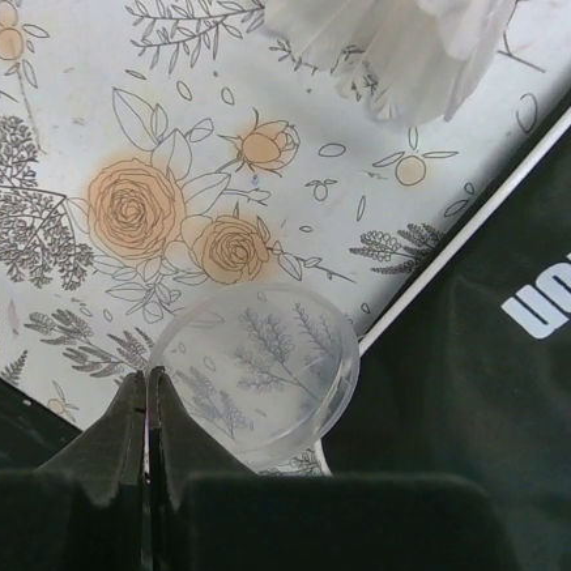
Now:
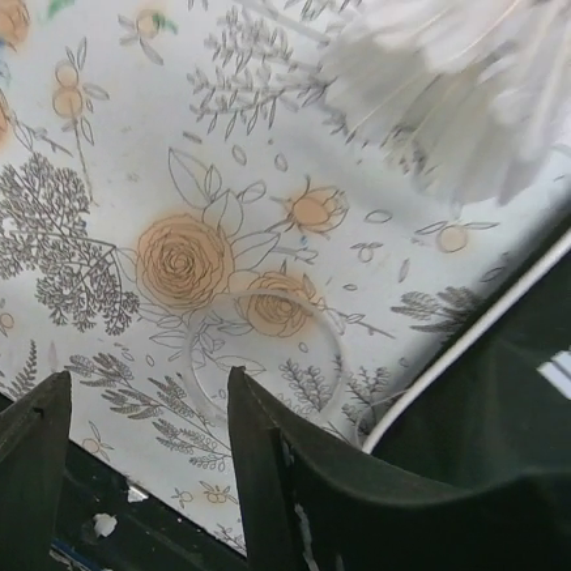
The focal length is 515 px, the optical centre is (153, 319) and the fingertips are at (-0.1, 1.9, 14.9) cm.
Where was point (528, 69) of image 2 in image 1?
out of view
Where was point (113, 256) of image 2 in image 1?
[64, 207]
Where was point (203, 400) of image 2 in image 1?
[162, 356]
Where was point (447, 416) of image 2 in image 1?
[409, 361]
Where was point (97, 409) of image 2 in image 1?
[59, 368]
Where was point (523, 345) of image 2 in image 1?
[483, 282]
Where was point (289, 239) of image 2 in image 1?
[240, 180]
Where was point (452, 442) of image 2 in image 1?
[412, 387]
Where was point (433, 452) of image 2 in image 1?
[393, 399]
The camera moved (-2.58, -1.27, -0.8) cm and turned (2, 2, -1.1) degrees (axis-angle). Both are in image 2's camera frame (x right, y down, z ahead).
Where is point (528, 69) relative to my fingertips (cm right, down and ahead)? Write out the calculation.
Match in image 1: out of view, so can't triangulate
Estimated depth ≈ 11.7 cm
Right of the camera ≈ 8.7 cm
Down from the camera ≈ -5.8 cm
From the fingertips = (right, down, depth) - fingertips = (8.7, -5.8, 11.7) - (-0.1, 1.9, 14.9) = (8.8, -7.7, -3.2) cm
Between the fingers? no
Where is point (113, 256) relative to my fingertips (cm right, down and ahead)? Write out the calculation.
Match in image 1: (64, 207)
Lens distortion: small
With the camera's turn undone = (64, 207) rotated by (-2, -2, 1.1) degrees = (48, 223)
Parallax in x = 48 - 113 = -65 px
Pixels from centre = 48 - 153 = -105 px
Depth = (focal length * move right - pixels from centre * move ahead) / parallax = (515 * (-2.58) - (-105) * (-0.8)) / (-65) = (-1328.7 - 84) / (-65) = -1412.7 / (-65) = 21.7 cm
Right of the camera = (x - centre x) * depth / focal length = (113 - 153) * 21.7 / 515 = -1.7 cm
Down from the camera = (y - centre y) * depth / focal length = (256 - 319) * 21.7 / 515 = -2.7 cm
From the fingertips = (right, down, depth) - fingertips = (-1.7, -2.7, 21.7) - (-0.1, 1.9, 14.9) = (-1.6, -4.6, 6.8) cm
Between the fingers? no
